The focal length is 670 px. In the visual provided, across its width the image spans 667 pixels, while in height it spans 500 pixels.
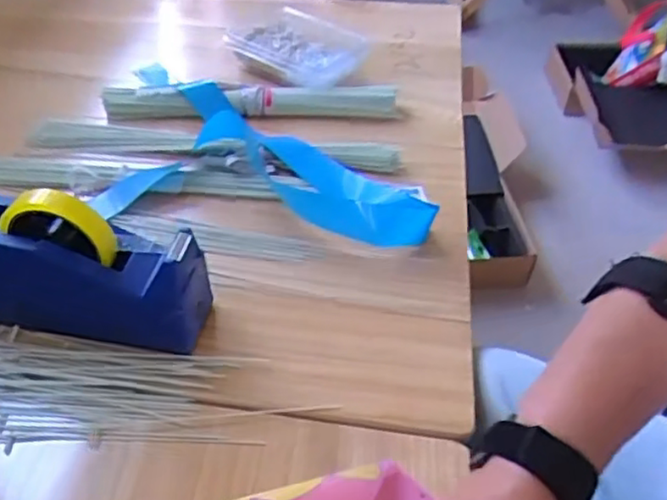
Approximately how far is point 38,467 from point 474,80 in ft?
4.314

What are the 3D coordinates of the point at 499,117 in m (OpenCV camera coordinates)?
(0.344, -0.277, 1.475)

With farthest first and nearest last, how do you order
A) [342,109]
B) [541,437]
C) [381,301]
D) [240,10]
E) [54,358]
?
[240,10] > [342,109] > [381,301] > [54,358] > [541,437]

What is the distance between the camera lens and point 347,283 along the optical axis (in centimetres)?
63.1

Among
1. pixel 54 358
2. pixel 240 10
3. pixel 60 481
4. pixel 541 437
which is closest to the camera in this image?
pixel 541 437

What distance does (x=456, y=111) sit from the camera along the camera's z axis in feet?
2.779

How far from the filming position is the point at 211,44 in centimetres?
93.1

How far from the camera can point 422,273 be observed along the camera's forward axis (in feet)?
2.129

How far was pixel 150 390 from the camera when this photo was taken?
0.530 metres

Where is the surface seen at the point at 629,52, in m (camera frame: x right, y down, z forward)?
(0.679, -0.458, 1.670)

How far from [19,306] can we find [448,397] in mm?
363

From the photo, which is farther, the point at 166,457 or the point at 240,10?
the point at 240,10

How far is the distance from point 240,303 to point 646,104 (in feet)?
4.159

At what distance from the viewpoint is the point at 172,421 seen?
514 millimetres

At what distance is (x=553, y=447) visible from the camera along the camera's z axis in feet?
1.102

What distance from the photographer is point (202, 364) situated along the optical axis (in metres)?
0.548

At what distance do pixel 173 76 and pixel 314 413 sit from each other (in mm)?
597

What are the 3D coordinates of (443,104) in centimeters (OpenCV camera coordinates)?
(13.4, -17.9, 86.1)

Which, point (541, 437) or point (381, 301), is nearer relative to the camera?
point (541, 437)

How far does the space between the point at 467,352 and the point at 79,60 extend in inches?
27.12

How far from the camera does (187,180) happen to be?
2.358ft

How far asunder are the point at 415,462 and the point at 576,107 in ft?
4.498

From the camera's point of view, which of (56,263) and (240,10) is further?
(240,10)
